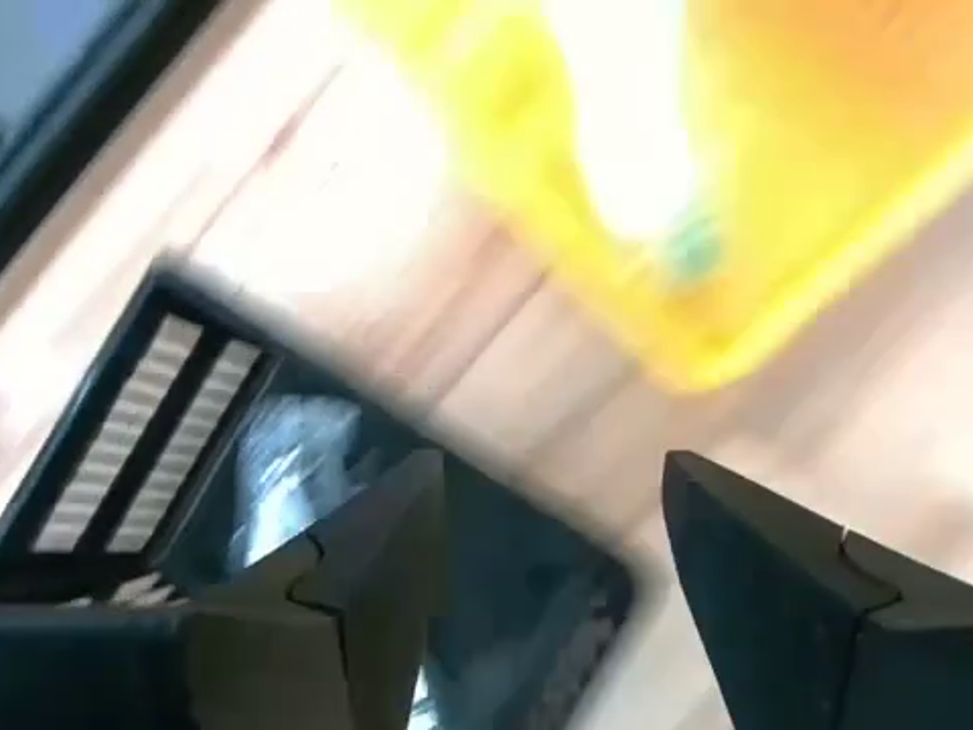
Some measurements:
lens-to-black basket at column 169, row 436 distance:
8.1 inches
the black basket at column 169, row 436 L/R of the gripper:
left
